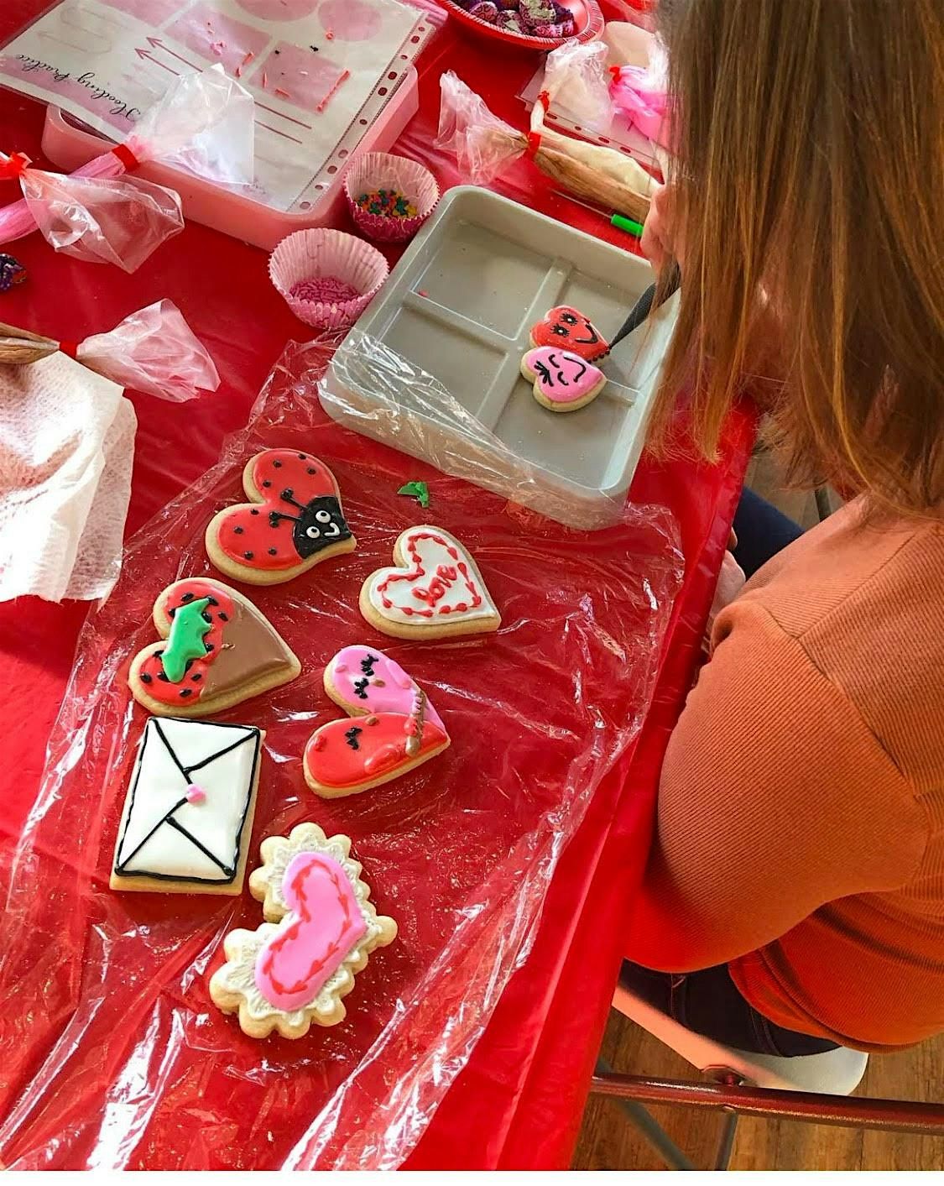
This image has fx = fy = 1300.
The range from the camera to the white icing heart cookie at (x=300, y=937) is 65.5 cm.
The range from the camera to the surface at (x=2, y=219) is 86.0 cm.
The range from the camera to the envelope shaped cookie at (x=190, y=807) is 67.4 cm.
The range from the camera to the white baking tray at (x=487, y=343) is 90.7 cm.
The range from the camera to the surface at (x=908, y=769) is 60.8 cm.
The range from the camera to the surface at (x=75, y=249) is 87.7 cm.
